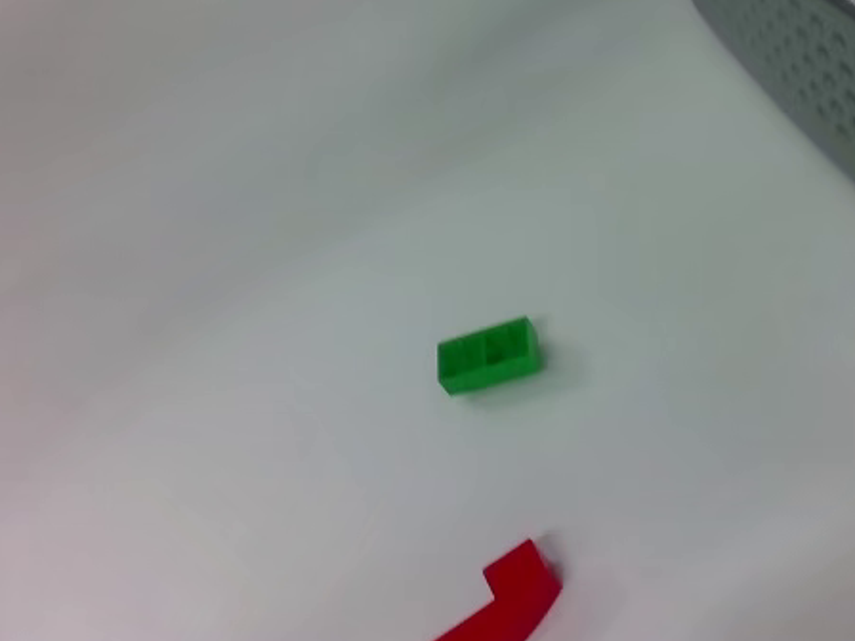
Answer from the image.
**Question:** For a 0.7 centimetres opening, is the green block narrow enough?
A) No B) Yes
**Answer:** A

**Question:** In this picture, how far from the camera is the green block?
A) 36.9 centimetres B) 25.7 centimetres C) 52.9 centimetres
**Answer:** A

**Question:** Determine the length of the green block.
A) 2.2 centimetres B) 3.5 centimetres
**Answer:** B

